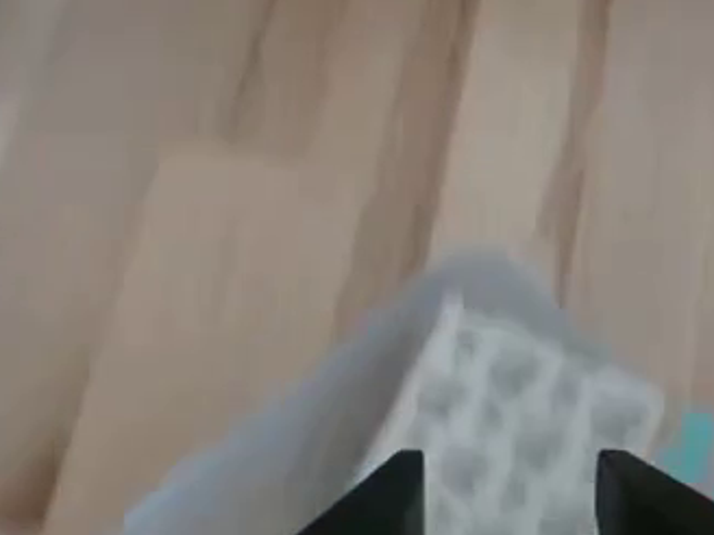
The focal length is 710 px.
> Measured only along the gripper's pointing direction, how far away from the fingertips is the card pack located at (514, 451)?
The card pack located at (514, 451): 6.5 centimeters.
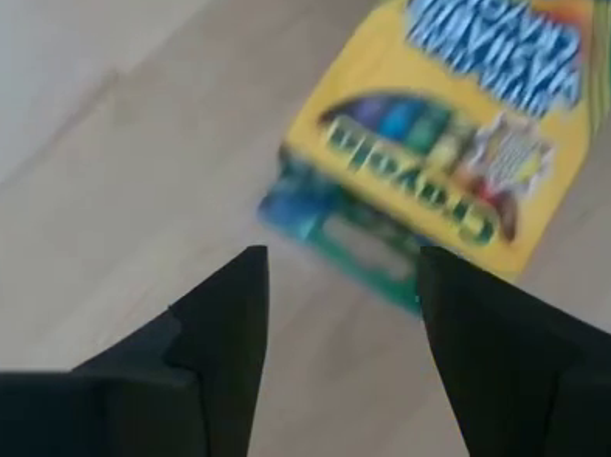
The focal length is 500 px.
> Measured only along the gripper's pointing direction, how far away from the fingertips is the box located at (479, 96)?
The box located at (479, 96): 4.5 centimeters.
